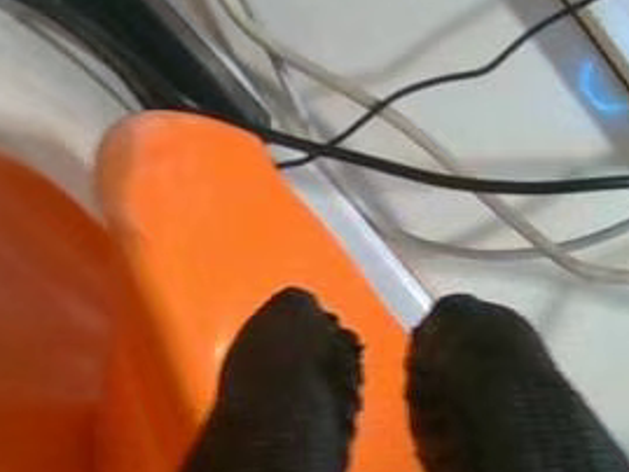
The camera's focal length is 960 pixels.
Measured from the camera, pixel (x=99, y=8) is 46.9 cm away.
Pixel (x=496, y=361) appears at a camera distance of 8.1 cm.
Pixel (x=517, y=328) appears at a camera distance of 8.9 cm.
